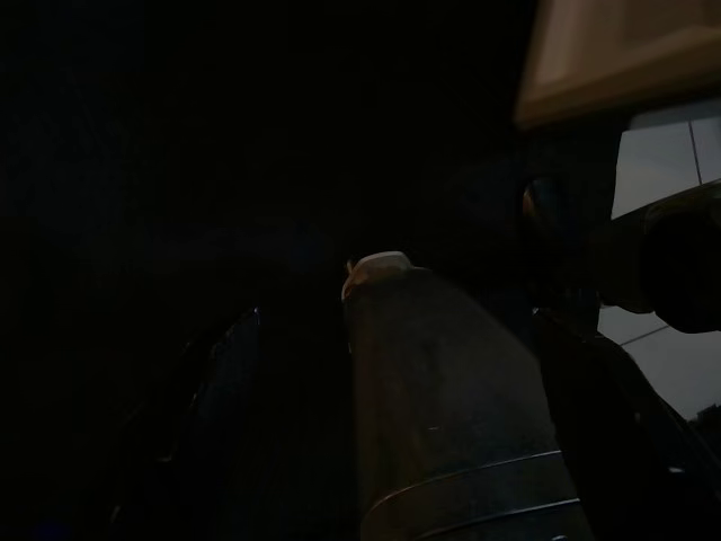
Of the surface at (497, 407) and the surface at (132, 246), the more distant from the viewpoint is the surface at (132, 246).
The distance from the camera to the surface at (67, 111) comes out to 21.0 inches.
The depth of the surface at (647, 399) is 2.8 inches.
The distance from the camera to the surface at (60, 153) is 20.9 inches.
From the viewpoint of this photo, the surface at (486, 420) is 4.9 inches away.
From the lens, the surface at (620, 170) is about 25.3 inches away.
Going straight from the surface at (67, 111) to the surface at (60, 153) covers 2.1 inches.
